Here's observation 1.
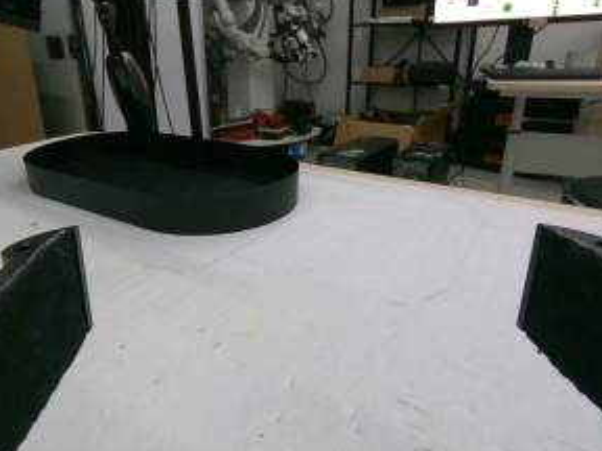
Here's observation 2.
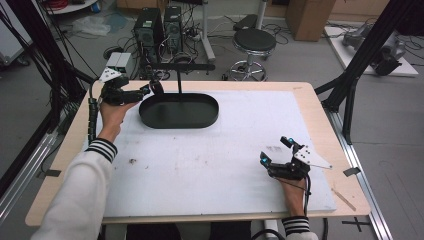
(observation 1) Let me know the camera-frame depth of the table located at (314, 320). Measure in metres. 0.23 metres
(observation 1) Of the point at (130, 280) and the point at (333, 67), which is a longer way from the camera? the point at (333, 67)
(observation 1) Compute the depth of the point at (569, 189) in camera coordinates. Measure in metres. 1.05 metres
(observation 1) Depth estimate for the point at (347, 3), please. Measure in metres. 3.15 metres
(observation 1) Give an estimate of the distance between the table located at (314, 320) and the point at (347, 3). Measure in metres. 3.33 metres
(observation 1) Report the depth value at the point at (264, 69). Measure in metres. 3.13 metres
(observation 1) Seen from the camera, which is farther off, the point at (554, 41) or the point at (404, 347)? the point at (554, 41)
